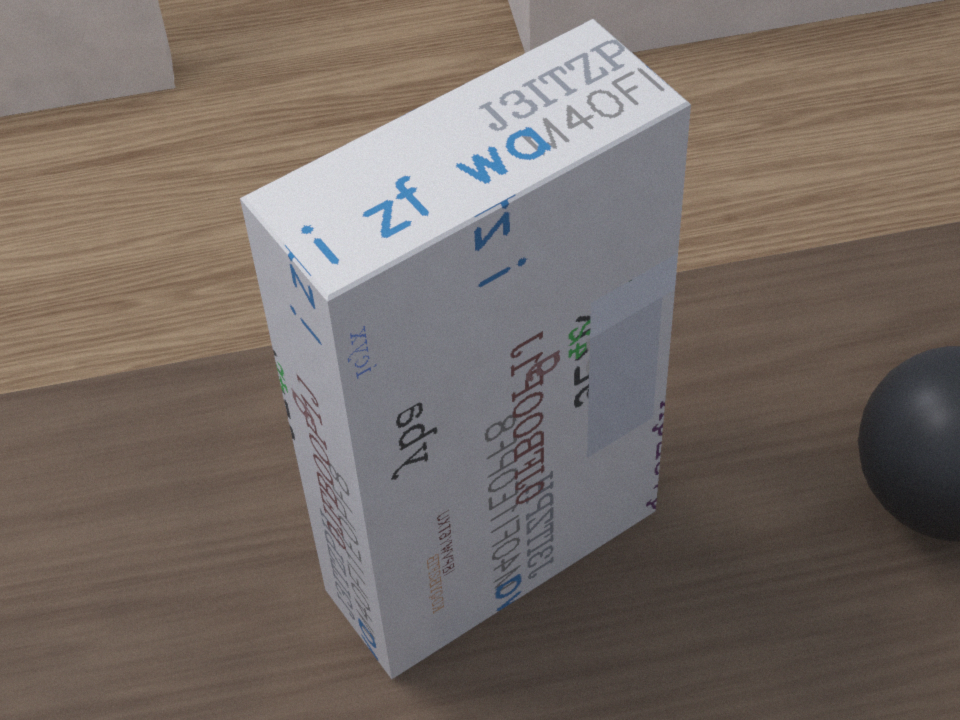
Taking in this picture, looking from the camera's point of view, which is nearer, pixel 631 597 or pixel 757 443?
pixel 631 597

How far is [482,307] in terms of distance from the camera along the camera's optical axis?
37.9 cm

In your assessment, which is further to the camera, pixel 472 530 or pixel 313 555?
pixel 313 555

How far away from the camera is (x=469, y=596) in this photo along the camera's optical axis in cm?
47.2

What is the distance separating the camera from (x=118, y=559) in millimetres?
506

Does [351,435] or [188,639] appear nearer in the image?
[351,435]

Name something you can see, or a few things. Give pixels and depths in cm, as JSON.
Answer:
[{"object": "box", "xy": [478, 334], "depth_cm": 38.6}]

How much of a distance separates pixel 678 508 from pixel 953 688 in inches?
3.74

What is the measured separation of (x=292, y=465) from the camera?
52.5cm

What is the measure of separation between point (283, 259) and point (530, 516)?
0.14 metres

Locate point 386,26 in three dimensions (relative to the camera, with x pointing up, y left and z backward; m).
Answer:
(0.395, 0.111, -1.982)

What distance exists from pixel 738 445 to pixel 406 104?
1422 mm

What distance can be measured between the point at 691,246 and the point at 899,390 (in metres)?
1.29

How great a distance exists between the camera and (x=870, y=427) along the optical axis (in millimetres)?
480

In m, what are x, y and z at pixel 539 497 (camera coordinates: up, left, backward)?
(-0.038, -0.016, -0.457)

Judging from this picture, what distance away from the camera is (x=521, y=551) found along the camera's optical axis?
47.3 cm

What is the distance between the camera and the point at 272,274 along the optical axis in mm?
370

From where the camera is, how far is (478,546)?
1.494 feet
